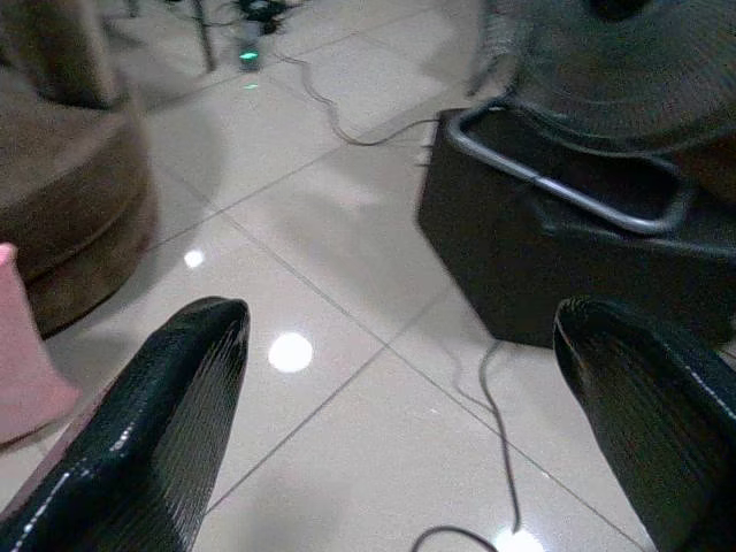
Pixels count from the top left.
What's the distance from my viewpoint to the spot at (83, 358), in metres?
0.870 m

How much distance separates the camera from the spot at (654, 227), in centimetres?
71.0 cm

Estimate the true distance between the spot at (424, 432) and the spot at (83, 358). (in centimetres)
64.2 cm

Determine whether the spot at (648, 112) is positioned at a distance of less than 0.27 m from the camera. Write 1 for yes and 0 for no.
0

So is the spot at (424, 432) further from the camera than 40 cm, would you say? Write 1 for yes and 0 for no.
1

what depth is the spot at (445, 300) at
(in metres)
1.018 m

